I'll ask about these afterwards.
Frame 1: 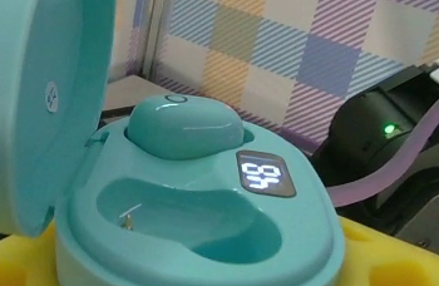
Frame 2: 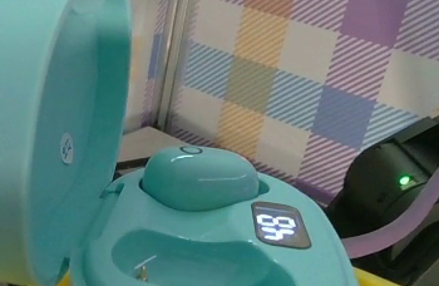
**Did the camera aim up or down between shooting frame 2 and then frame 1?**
down

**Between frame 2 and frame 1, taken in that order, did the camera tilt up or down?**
down

